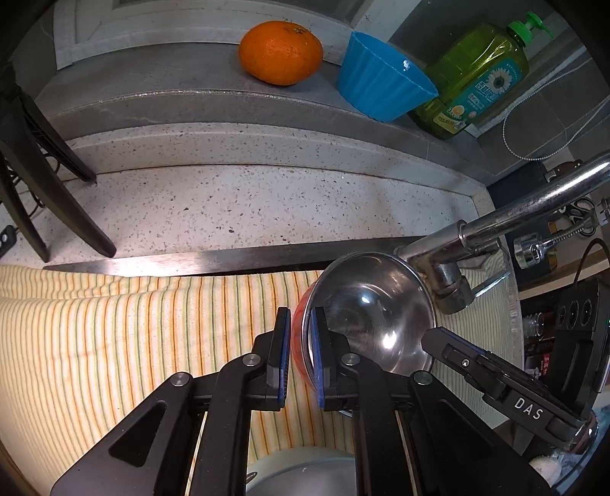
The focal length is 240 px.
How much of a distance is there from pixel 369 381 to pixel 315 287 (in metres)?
0.070

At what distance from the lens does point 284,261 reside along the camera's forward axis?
21.3 centimetres

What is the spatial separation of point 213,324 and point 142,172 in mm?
170

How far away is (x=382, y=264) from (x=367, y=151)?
15.9cm

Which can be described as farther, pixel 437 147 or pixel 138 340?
pixel 437 147

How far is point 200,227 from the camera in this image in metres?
0.199

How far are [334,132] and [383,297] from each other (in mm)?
174

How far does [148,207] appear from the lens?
0.604ft

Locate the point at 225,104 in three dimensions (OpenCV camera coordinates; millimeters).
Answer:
(-64, -128, 166)

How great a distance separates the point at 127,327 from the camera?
124mm

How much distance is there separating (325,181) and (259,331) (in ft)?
0.621

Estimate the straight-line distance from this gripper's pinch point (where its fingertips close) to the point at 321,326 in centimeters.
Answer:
3.1

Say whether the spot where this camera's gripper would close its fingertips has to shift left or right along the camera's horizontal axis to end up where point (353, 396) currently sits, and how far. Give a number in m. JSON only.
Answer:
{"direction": "right", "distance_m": 0.017}

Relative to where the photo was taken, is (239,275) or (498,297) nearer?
(239,275)

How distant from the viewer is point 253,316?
16.1 cm

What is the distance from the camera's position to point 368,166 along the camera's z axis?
0.283 metres

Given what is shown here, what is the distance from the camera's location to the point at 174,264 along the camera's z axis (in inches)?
6.98

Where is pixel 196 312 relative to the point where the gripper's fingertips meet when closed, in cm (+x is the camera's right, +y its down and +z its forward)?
(-7.2, 0.6, 1.7)

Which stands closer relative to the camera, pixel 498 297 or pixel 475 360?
pixel 475 360

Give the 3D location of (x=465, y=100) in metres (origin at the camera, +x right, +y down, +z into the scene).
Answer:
(0.203, -0.188, 0.189)

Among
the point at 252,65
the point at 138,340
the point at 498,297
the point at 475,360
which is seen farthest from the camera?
the point at 498,297

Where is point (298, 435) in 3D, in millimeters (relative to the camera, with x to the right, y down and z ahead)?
(-2, 138, 140)

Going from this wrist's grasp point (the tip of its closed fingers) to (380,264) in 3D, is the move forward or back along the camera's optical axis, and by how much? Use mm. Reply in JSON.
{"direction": "forward", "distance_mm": 31}

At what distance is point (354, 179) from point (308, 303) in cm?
21.7

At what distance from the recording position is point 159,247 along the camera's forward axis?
0.179 meters

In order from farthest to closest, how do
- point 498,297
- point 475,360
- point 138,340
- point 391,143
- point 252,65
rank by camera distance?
point 498,297, point 391,143, point 252,65, point 138,340, point 475,360

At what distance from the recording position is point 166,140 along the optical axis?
0.171 meters
